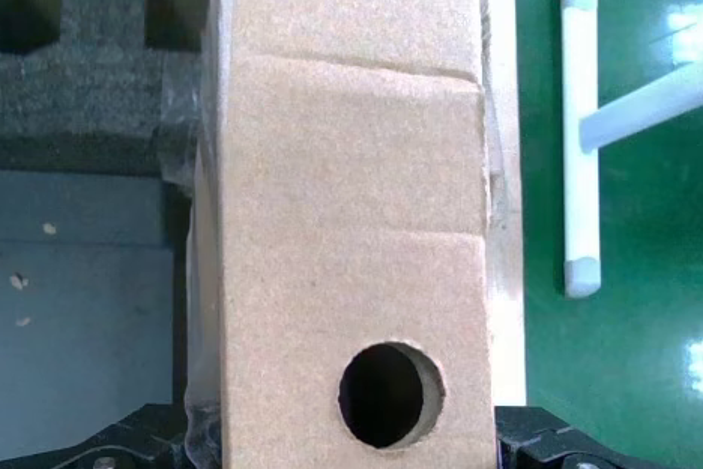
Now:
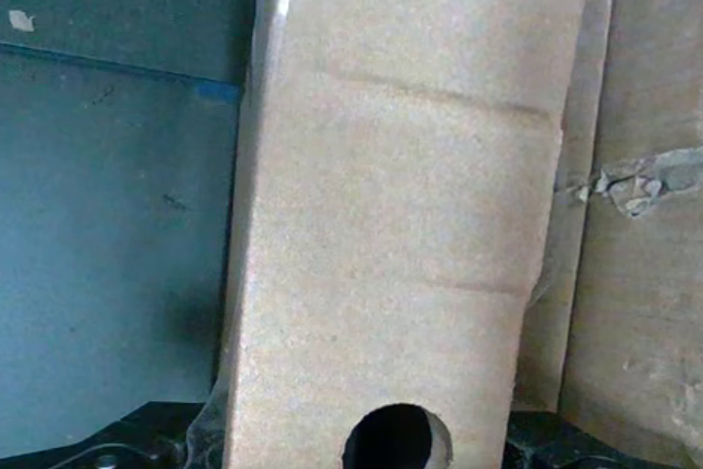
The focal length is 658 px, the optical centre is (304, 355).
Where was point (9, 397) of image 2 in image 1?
[52, 435]
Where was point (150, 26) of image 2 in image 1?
[118, 220]
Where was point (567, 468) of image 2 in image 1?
on the gripper
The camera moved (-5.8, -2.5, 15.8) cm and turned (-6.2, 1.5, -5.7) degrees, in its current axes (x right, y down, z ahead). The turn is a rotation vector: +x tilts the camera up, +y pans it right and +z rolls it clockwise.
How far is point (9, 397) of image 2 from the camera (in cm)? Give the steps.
Match in image 1: (52, 435)
Lens distortion: small
Without the rotation = (52, 435) rotated by (6.2, -1.5, 5.7) degrees = (30, 338)
Shift in y = 338 - 397 = -59 px
Pixels from centre = 338 - 355 = -17 px
Depth = (focal length * move down - pixels from centre * move ahead) / shift = (658 * (-2.5) - (-17) * 15.8) / (-59) = (-1645 - (-268.6)) / (-59) = -1376.4 / (-59) = 23.3 cm
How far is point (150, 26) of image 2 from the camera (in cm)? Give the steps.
Match in image 1: (118, 220)
Lens distortion: small
Without the rotation = (118, 220) rotated by (6.2, -1.5, 5.7) degrees = (112, 123)
Shift in y = 123 - 26 = 97 px
Pixels from centre = 123 - 355 = -232 px
Depth = (focal length * move down - pixels from centre * move ahead) / shift = (658 * (-2.5) - (-232) * 15.8) / 97 = (-1645 - (-3665.6)) / 97 = 2020.6 / 97 = 20.8 cm
